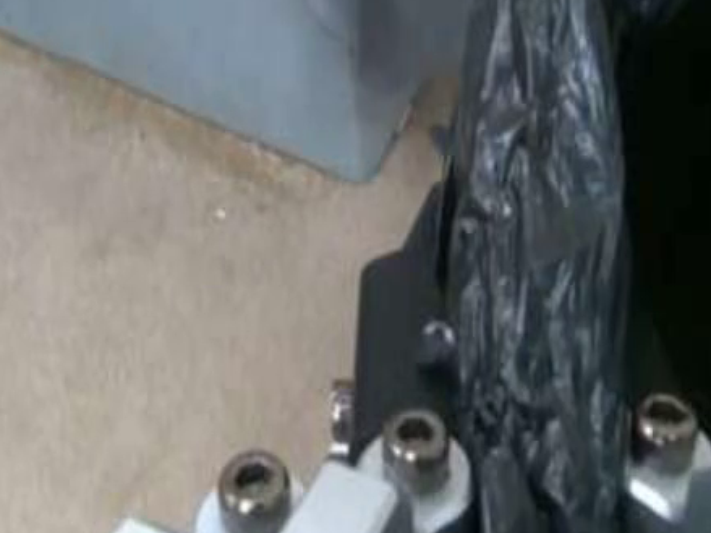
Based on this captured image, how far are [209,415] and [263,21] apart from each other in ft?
0.662

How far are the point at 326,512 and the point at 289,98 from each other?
0.504 m

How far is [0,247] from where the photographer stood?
0.623 metres

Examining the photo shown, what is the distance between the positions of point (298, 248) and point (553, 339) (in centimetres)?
49.2

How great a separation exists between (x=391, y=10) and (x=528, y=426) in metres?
0.379

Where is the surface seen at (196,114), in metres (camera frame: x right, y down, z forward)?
(-0.130, -0.093, 0.659)

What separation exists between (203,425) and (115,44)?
0.263 metres

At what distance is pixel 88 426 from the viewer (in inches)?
21.28

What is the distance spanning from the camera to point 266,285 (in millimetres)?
580

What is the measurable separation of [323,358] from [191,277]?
0.115 m

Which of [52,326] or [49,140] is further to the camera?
[49,140]

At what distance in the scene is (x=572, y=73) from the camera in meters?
0.113

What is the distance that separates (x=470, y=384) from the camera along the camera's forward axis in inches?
4.59

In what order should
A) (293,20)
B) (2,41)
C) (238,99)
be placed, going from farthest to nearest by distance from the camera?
(2,41), (238,99), (293,20)

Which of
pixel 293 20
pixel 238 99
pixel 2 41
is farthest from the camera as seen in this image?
pixel 2 41

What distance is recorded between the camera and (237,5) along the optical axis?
0.544 metres

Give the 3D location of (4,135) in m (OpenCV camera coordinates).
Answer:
(-0.298, -0.083, 0.683)

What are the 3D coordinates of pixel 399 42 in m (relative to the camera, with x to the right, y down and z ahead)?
(0.027, -0.101, 0.484)

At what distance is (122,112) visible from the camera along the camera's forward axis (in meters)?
0.680

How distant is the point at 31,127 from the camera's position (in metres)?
0.684

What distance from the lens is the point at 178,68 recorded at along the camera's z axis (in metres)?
0.628
